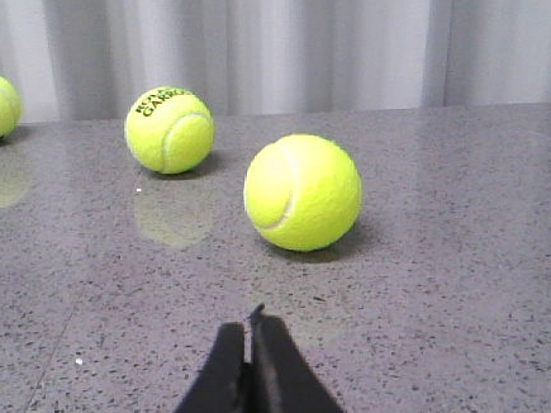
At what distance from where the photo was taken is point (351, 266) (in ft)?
1.12

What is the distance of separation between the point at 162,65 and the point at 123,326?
0.39 m

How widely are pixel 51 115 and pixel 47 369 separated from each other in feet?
1.42

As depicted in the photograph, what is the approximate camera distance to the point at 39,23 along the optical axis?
59.9 cm

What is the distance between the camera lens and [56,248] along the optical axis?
14.40 inches

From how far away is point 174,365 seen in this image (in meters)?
0.27

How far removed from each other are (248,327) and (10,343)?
0.356 ft

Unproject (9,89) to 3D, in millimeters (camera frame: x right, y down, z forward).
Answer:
(-240, -106, 552)

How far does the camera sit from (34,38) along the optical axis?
0.61 metres

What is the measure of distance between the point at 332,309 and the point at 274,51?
0.39 m

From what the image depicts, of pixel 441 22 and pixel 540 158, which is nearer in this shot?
pixel 540 158

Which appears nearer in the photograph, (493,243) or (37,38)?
(493,243)

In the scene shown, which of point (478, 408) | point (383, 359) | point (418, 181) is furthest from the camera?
point (418, 181)

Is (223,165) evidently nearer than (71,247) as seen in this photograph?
No

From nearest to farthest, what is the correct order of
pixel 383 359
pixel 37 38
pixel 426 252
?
pixel 383 359 < pixel 426 252 < pixel 37 38

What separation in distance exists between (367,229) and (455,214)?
61 millimetres

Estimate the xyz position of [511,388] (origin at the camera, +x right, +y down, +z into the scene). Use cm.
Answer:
(9.2, 7.1, 25.4)

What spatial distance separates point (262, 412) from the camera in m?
0.09

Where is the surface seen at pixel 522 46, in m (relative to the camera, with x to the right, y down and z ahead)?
(0.250, -0.163, 0.650)

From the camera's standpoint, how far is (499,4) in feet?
2.08

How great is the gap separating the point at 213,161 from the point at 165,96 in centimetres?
7.2

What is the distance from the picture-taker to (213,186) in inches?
17.80

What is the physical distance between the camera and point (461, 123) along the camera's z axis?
0.59 metres
